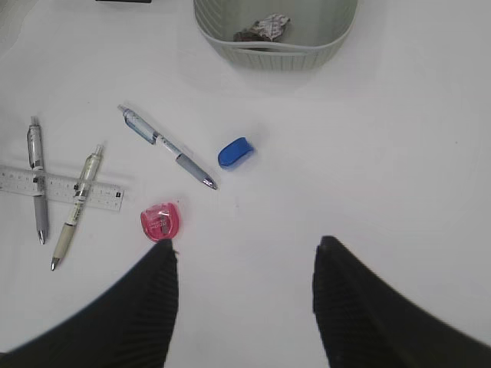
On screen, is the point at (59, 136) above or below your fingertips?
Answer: Above.
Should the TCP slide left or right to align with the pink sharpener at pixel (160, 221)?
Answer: left
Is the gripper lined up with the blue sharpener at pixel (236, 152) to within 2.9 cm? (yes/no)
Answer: No.
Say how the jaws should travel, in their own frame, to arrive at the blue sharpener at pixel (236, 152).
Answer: 0.2 cm left, 7.1 cm down, 26.2 cm forward.
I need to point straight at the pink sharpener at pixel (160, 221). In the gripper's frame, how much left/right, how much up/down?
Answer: 8.5 cm left, 14.7 cm down.
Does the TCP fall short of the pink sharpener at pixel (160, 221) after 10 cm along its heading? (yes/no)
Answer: Yes.
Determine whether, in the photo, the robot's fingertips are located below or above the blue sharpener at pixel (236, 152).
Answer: Below.
